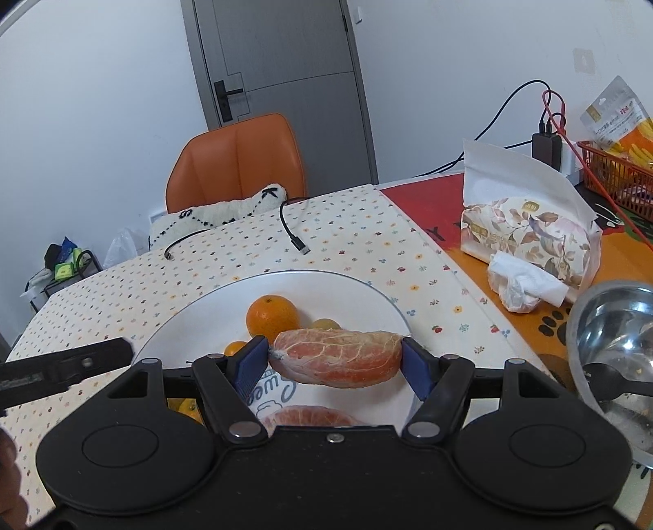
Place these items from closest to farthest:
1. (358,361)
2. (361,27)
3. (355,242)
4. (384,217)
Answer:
(358,361) < (355,242) < (384,217) < (361,27)

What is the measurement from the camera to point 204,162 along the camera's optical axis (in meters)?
0.847

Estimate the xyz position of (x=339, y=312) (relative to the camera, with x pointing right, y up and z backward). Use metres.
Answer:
(0.003, -0.033, -0.228)

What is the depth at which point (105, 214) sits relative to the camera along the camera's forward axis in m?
1.413

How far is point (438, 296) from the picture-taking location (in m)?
0.249

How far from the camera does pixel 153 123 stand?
50.80 inches

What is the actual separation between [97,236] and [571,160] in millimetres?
2151

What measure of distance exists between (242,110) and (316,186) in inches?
24.46

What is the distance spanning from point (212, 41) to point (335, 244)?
153.7cm

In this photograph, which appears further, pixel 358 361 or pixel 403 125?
pixel 403 125

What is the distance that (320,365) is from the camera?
11.3 cm

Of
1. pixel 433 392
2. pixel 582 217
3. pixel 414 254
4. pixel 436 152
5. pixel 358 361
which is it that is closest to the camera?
pixel 433 392

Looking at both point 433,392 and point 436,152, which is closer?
point 433,392

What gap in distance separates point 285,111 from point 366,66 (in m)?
0.501

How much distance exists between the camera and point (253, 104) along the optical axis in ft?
4.607

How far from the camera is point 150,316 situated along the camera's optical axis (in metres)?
0.306

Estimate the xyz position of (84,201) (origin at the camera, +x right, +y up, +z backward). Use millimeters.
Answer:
(-1503, 403, -1328)

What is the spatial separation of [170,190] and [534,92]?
1.069 m

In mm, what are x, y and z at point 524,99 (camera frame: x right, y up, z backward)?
(484, 435, -579)

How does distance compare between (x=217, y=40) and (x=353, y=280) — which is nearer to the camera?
(x=353, y=280)

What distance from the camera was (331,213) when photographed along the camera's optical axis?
0.448 metres

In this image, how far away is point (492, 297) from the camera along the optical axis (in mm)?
239

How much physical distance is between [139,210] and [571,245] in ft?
6.187
